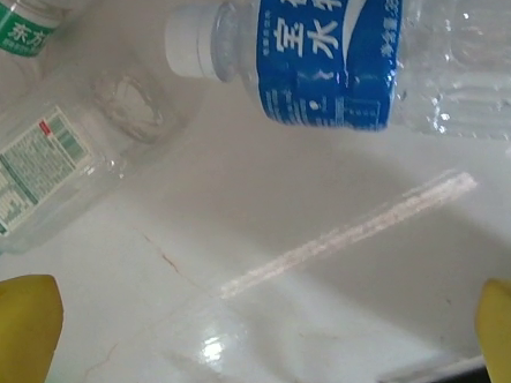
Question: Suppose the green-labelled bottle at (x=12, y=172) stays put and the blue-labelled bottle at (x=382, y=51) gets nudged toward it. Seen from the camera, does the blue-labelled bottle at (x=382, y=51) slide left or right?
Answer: left

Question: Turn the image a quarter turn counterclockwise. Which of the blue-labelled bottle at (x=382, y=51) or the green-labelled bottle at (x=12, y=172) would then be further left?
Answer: the blue-labelled bottle

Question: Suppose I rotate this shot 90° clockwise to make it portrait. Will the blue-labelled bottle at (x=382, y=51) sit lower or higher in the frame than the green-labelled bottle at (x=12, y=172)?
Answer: lower

